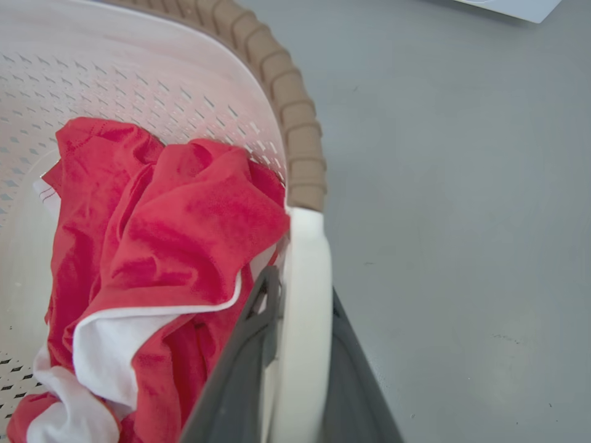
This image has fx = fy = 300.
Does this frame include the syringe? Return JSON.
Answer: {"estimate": false}
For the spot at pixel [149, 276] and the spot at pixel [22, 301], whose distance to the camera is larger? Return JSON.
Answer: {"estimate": "spot at pixel [22, 301]"}
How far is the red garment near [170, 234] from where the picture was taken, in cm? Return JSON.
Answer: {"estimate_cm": 12.8}
